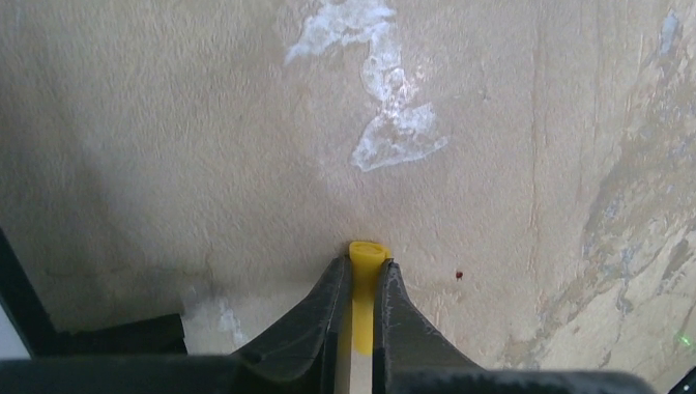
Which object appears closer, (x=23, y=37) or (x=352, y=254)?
(x=23, y=37)

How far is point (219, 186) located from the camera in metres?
0.130

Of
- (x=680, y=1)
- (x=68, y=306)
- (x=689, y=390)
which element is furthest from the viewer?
(x=689, y=390)

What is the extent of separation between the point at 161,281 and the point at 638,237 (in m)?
0.196

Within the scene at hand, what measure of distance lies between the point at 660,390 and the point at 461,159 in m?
0.219

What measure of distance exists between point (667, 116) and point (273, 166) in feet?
0.521

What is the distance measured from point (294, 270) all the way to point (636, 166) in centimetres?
14.5

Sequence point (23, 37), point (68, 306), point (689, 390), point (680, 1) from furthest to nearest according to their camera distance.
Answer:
1. point (689, 390)
2. point (680, 1)
3. point (68, 306)
4. point (23, 37)

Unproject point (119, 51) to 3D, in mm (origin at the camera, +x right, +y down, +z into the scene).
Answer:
(-54, -35, 112)

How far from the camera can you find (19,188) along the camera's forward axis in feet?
0.384

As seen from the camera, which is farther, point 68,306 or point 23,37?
point 68,306

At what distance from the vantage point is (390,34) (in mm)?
128

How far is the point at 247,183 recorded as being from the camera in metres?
0.132

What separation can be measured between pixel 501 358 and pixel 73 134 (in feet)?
0.591

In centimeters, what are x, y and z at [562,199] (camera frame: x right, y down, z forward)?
(8.6, 0.1, 17.0)

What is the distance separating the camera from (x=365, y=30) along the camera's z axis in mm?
125

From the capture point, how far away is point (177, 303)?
5.50 inches

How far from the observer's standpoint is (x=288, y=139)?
13.1 centimetres

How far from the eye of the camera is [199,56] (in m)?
0.117

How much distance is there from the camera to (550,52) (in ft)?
0.473

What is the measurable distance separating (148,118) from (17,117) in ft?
0.091

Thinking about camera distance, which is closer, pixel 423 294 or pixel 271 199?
pixel 271 199

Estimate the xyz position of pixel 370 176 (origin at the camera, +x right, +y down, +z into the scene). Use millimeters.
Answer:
(8, -6, 142)
